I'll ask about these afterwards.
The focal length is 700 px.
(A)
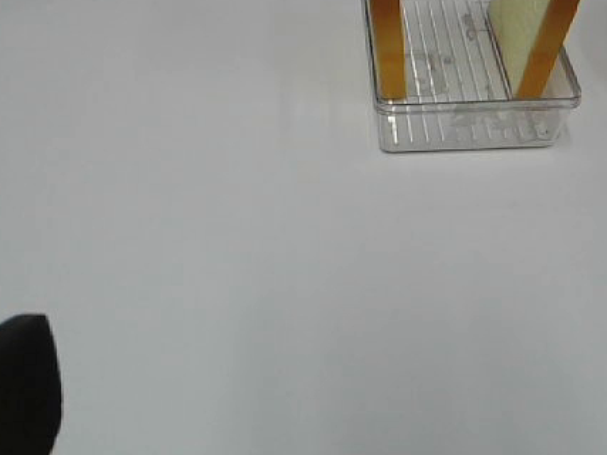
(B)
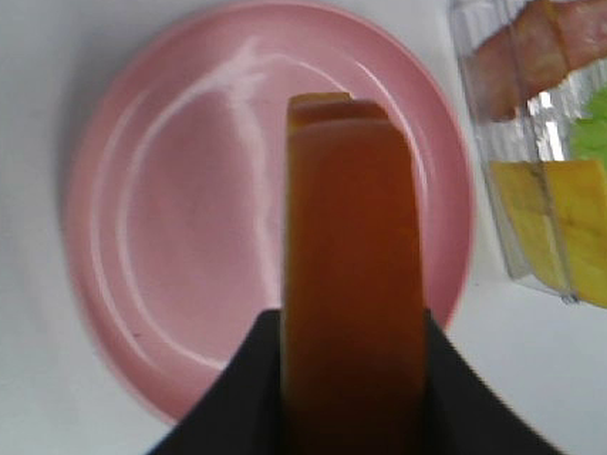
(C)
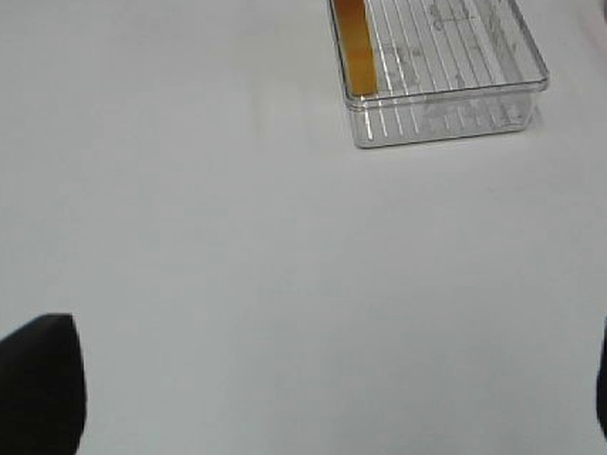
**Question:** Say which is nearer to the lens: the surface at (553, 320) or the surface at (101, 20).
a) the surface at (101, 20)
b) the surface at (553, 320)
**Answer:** b

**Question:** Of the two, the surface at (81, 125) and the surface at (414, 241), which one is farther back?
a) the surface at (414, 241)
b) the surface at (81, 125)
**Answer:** b

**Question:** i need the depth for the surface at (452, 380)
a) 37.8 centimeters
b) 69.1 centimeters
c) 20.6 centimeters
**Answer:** a

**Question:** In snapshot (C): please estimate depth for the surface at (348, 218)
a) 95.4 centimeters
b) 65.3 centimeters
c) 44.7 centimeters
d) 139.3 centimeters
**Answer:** c

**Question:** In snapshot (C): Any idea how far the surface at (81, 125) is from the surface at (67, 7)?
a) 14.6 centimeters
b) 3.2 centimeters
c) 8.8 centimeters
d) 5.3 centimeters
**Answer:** a

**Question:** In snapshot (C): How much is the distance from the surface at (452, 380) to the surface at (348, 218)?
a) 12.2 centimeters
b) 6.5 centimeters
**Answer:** a

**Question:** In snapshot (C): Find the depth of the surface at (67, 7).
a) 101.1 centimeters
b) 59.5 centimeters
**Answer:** b

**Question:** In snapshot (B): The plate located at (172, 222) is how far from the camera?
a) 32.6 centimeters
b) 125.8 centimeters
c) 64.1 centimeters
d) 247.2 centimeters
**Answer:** a

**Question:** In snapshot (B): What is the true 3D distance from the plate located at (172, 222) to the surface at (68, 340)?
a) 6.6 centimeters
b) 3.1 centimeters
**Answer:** a

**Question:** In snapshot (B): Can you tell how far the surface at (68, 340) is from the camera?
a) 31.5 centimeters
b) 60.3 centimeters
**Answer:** a

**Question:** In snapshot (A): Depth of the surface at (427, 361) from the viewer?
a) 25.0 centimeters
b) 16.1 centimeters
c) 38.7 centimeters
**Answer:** c

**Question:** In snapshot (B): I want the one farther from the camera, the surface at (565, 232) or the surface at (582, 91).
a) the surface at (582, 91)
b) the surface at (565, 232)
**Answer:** a

